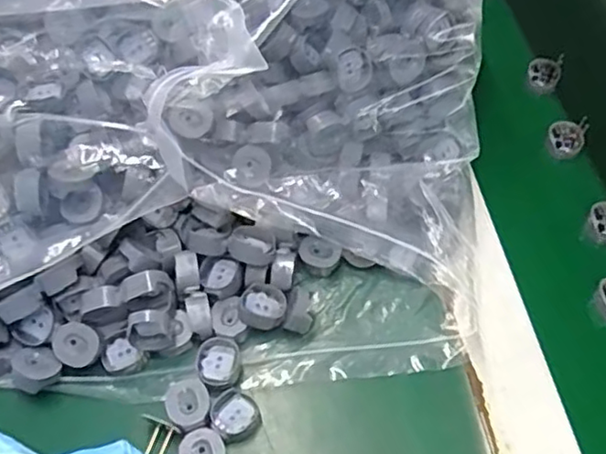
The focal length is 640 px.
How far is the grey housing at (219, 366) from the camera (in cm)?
39.0
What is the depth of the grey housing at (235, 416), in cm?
37.4
